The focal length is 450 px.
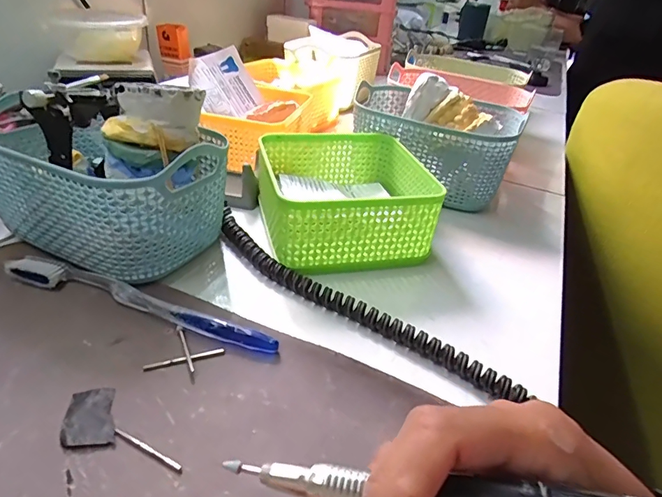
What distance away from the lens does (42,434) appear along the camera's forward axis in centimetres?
21.4

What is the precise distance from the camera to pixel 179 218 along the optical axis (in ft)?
0.989

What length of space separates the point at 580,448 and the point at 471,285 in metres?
0.213

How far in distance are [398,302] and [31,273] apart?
0.247 metres

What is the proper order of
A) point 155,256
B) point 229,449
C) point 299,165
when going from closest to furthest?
point 229,449
point 155,256
point 299,165

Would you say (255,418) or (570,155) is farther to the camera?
(570,155)

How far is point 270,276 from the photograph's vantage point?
0.330 m

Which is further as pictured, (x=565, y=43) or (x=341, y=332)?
(x=565, y=43)

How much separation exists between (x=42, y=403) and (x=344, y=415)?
0.153 metres

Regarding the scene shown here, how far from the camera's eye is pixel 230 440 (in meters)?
0.221

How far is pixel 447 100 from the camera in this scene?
1.360ft

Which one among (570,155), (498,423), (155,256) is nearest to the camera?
(498,423)

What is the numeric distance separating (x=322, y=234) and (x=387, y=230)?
49 millimetres

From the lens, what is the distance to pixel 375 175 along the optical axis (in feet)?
1.487

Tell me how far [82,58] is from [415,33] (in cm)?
101.3

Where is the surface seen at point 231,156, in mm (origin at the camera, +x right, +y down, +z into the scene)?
(-99, -92, 450)

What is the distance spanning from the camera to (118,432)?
0.715 ft

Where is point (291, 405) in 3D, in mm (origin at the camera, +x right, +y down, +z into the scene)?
(-21, 84, 241)

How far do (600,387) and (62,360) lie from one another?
0.568 meters

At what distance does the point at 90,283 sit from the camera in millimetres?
304

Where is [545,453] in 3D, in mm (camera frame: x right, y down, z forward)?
(65, 62, 137)

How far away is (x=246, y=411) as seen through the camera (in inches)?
9.29

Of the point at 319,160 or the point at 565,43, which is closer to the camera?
the point at 319,160
